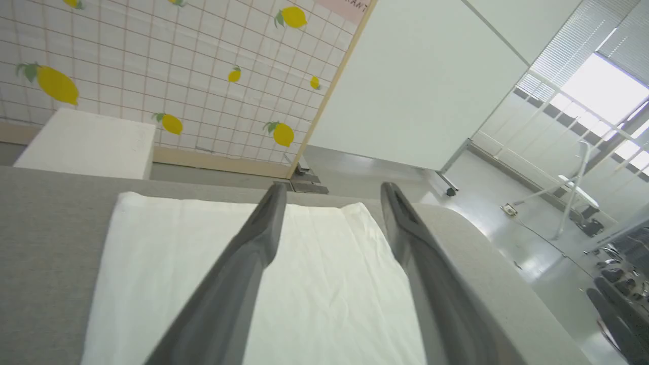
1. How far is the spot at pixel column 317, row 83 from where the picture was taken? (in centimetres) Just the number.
79.9
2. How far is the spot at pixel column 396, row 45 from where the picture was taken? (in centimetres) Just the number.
101.2
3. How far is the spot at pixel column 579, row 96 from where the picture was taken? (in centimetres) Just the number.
231.0
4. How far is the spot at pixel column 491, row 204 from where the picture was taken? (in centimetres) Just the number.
186.8
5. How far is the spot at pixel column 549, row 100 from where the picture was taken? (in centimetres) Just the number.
242.8
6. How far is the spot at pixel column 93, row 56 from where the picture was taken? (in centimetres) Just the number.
56.3
